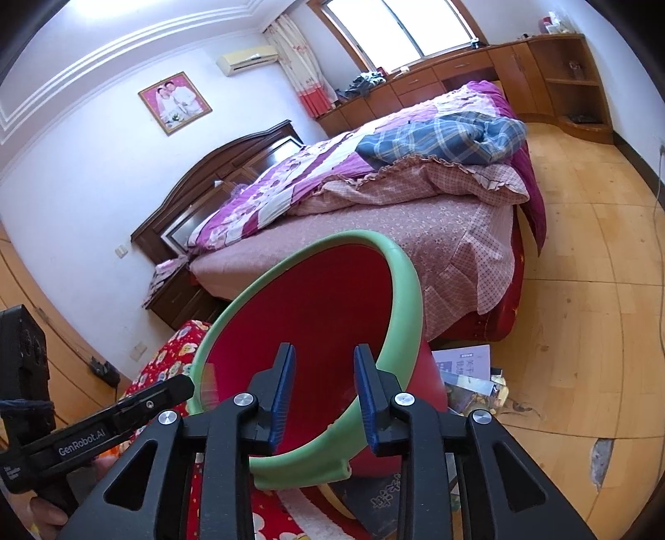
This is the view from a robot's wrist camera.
camera depth of the spot at pixel (294, 65) (m): 2.38
distance between the spot at pixel (306, 327) and the spot at pixel (294, 65) (m): 3.53
depth at the spot at pixel (537, 287) (m): 0.64
the spot at pixel (473, 290) camera range (m): 0.40
the spot at pixel (419, 80) distance from lens (m): 1.85
lens-to-spot at pixel (255, 205) distance (m): 1.58
viewer distance to the spot at pixel (306, 327) (m): 0.35
